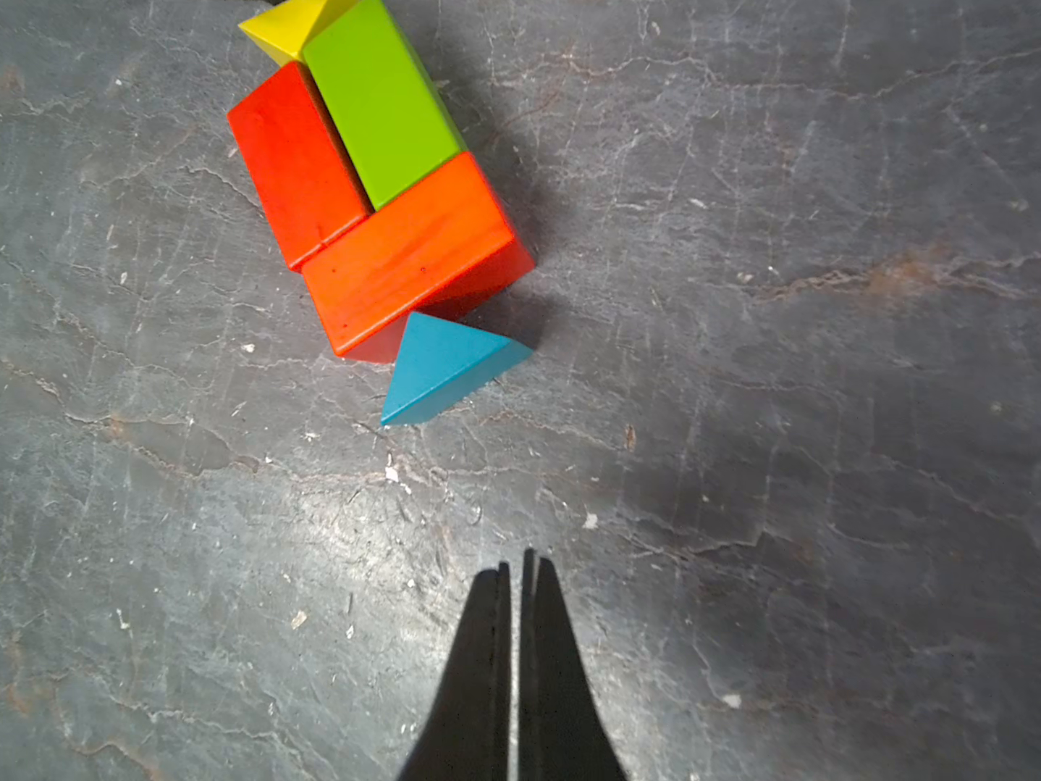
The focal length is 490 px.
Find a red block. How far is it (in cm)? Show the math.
Location: (315, 206)
Opposite edges: (255, 184), (342, 145)
Size in the image = √((342 − 255)² + (184 − 145)²) = 95 px
Real size ≈ 3.1 cm
Distance from the camera = focal length × real size ÷ size in the image = 490 × 3.1 ÷ 95 = 16.0 cm
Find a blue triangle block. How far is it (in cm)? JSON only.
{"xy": [450, 359], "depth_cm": 12.7}
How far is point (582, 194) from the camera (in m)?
0.156
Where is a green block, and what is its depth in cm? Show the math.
Location: (392, 121)
Opposite edges: (334, 123), (426, 73)
Size in the image = √((426 − 334)² + (123 − 73)²) = 105 px
Real size ≈ 3.1 cm
Distance from the camera = focal length × real size ÷ size in the image = 490 × 3.1 ÷ 105 = 14.5 cm
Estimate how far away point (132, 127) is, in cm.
21.3
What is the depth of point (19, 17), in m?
0.246
